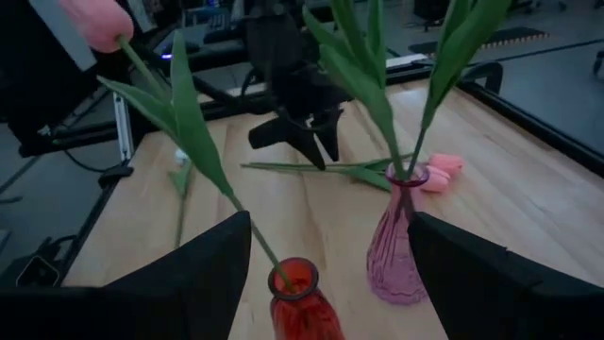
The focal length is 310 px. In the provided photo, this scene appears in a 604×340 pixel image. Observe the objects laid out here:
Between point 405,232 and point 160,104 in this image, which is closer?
point 160,104

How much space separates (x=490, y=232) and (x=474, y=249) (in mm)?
339

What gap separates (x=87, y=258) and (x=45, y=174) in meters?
2.55

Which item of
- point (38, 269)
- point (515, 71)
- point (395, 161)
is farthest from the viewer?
point (515, 71)

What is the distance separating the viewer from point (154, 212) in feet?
1.55

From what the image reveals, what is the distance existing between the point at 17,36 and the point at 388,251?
3.69 m

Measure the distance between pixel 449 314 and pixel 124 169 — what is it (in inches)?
24.63

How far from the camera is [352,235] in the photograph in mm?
384

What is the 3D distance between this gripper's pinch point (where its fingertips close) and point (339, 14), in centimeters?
13.9

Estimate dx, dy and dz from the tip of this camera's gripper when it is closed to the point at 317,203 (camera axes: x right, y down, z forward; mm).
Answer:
(8, 28, 330)

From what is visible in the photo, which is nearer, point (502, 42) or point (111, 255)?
point (111, 255)

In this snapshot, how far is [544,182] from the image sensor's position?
411 millimetres

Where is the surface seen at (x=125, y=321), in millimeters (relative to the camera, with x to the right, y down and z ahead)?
(-25, 21, 42)

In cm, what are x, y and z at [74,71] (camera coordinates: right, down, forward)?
(-245.4, -106.2, 322.3)

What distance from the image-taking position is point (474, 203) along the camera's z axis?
1.308 feet

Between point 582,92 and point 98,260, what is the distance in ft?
9.78

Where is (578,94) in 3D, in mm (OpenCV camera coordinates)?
(1954, -545, 2166)

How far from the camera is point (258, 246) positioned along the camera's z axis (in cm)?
39.1

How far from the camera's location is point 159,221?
45.4cm

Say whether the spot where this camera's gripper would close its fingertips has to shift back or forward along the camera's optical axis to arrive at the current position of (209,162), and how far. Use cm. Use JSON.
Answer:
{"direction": "forward", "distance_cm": 7.0}

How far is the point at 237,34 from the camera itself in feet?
3.49

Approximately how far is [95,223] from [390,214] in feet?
1.48

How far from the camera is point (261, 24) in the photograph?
338 millimetres

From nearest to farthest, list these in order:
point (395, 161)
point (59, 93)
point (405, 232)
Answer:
point (395, 161) < point (405, 232) < point (59, 93)

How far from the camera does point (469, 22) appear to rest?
0.592 ft

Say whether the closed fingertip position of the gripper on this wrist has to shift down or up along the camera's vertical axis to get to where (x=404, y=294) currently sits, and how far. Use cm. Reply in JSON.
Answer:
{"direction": "down", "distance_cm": 10.0}

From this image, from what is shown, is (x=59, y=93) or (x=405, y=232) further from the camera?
(x=59, y=93)
